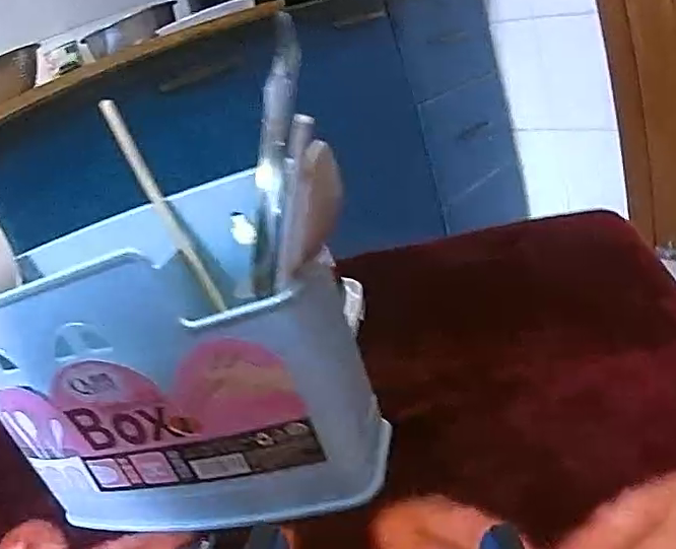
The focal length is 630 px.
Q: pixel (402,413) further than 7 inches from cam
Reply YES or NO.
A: YES
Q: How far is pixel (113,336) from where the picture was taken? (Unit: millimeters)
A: 236 millimeters
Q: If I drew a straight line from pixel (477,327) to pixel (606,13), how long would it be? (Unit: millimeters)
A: 1234 millimeters
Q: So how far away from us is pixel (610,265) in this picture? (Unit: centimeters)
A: 38.9 centimeters
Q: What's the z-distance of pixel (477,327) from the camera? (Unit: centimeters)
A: 36.8 centimeters
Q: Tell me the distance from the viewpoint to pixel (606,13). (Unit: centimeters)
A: 127.0 centimeters
